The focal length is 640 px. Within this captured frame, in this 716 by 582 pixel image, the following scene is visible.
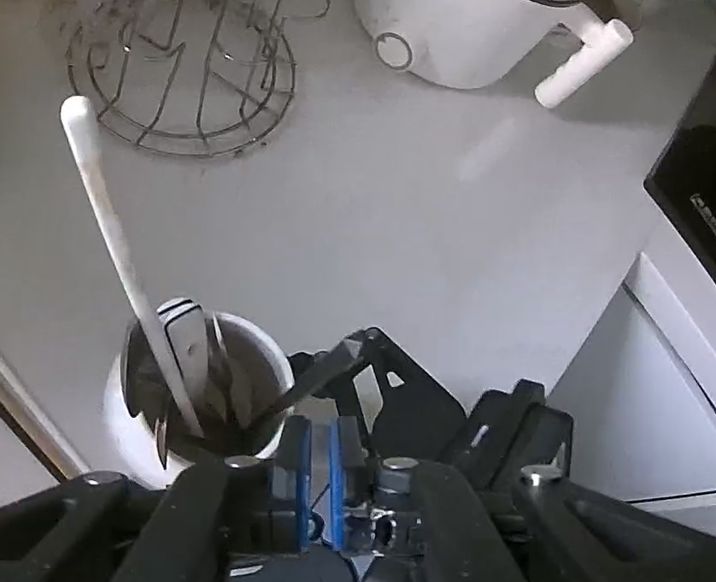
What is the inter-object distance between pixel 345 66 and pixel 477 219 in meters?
0.17

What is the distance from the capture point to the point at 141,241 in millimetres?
396

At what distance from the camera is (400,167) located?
1.630 ft

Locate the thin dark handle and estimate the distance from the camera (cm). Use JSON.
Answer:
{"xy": [313, 384], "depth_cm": 30.1}

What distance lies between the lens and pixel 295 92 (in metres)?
0.48

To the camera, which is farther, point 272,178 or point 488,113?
point 488,113

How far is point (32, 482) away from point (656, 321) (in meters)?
0.58

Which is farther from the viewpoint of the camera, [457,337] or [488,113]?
[488,113]

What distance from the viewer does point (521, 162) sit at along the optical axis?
0.55 m

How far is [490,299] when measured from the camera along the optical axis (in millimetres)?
489

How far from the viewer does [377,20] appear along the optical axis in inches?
19.74

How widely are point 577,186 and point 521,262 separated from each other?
12.0 cm

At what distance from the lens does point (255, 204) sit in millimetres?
436

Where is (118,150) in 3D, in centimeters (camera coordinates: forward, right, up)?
(40.8, -16.2, 9.6)

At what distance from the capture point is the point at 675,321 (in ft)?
1.98

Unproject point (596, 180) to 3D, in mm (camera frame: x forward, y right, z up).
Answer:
(588, 233, 106)

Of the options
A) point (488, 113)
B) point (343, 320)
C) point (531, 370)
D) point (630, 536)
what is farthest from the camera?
point (488, 113)

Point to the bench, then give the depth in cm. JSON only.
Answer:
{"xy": [407, 208], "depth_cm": 48.7}

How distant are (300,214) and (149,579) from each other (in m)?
0.39
